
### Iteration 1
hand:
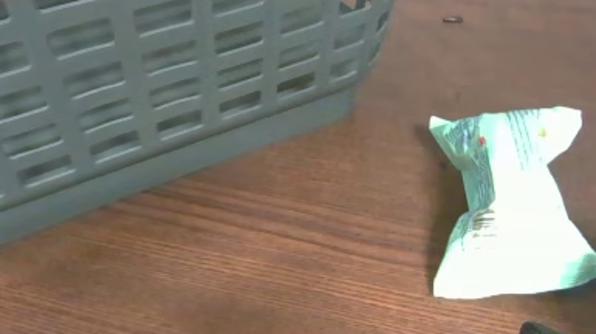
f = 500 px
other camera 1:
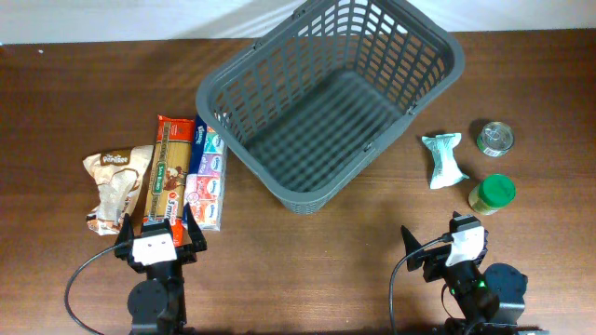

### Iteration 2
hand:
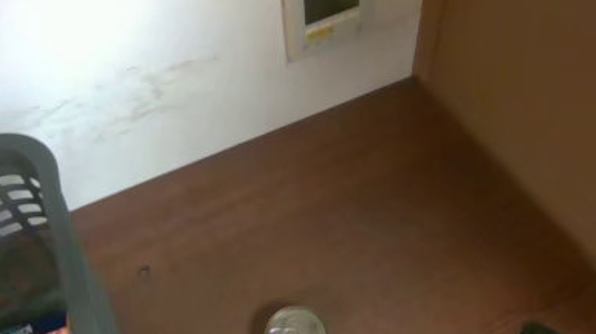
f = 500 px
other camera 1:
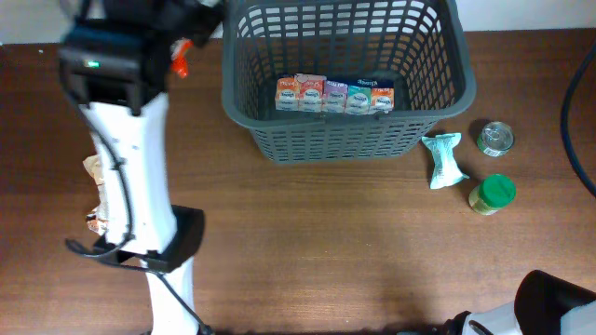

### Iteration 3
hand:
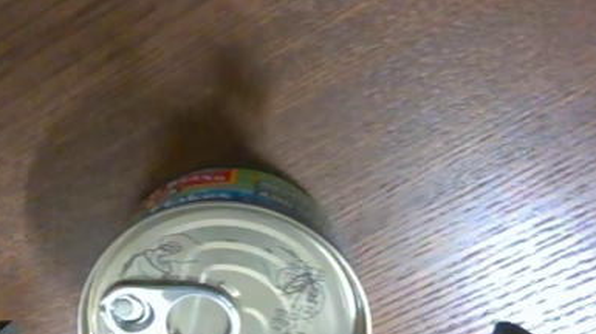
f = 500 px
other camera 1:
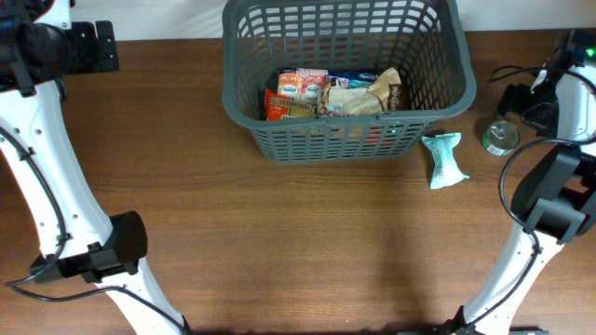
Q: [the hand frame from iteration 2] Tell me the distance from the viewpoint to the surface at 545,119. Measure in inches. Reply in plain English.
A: The picture puts the surface at 545,119 at a depth of 25.6 inches.
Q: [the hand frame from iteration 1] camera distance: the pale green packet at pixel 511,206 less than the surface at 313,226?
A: yes
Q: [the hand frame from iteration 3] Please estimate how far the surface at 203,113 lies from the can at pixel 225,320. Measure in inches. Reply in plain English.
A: A string stretched from the surface at 203,113 to the can at pixel 225,320 would measure 2.3 inches.
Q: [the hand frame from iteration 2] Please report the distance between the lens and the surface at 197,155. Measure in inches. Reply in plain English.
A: The distance between the camera and the surface at 197,155 comes out to 30.6 inches.
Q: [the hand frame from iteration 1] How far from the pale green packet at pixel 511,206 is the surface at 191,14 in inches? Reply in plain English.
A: The straight-line distance between the surface at 191,14 and the pale green packet at pixel 511,206 is 6.9 inches.
